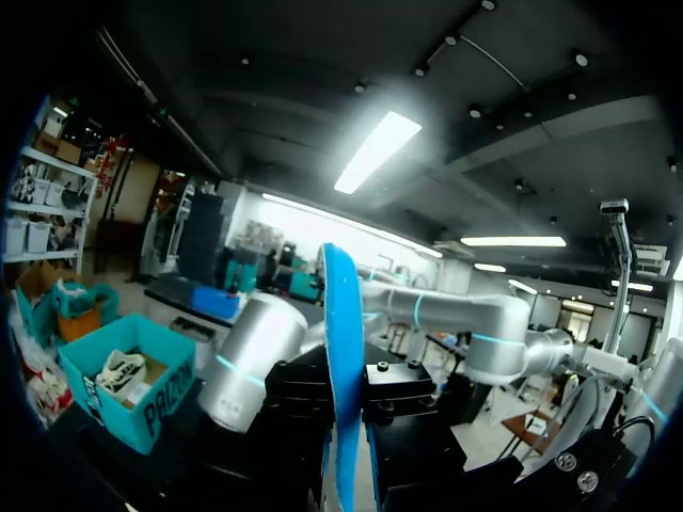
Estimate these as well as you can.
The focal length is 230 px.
From the camera's viewpoint, the farther of the surface at x=235, y=266 and the surface at x=505, y=216 is the surface at x=505, y=216.
The range from the camera to the surface at x=443, y=120 is 6 ft.
From the camera's viewpoint, the farther of the surface at x=281, y=273 and the surface at x=383, y=86 is the surface at x=281, y=273.
Relative to the camera, the surface at x=324, y=149 sits at a depth of 11 ft.
